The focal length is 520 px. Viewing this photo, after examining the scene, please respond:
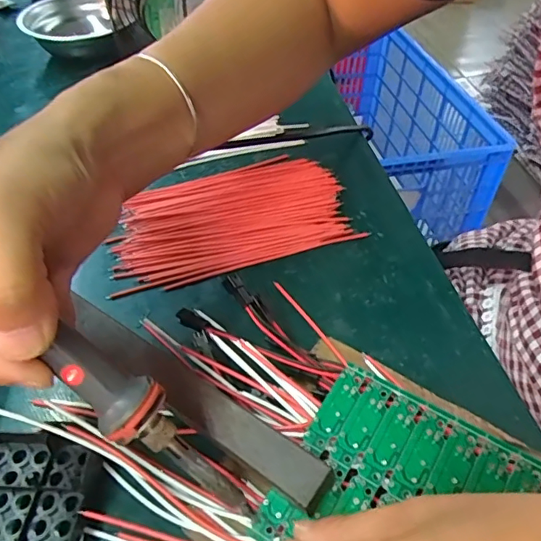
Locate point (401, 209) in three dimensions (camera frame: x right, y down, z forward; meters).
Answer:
(0.096, -0.045, 0.379)

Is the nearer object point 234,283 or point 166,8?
point 234,283

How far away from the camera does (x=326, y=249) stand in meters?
0.352

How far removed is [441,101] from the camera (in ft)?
3.889

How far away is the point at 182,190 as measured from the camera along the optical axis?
1.244 feet

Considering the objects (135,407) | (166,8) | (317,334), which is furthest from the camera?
(166,8)

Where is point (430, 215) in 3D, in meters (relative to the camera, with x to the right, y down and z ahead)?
(0.322, -0.112, 1.043)

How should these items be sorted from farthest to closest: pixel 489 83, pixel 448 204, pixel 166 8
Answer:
pixel 489 83 → pixel 448 204 → pixel 166 8

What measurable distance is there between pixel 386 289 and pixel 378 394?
9.5cm

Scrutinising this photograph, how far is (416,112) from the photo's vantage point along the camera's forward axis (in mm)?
1291

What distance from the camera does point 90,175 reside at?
0.213 meters

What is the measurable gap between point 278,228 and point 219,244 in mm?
43

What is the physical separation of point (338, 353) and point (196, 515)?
0.112m

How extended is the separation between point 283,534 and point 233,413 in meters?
0.054

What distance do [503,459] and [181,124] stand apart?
0.221m

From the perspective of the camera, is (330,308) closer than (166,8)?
Yes

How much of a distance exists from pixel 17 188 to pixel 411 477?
194 millimetres

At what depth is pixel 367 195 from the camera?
15.36 inches

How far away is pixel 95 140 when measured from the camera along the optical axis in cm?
22.0

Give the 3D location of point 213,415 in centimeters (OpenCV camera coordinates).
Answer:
(-2.6, 6.7, 24.0)

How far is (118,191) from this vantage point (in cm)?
24.3

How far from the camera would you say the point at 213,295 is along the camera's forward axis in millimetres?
328

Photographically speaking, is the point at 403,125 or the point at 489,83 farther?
the point at 489,83
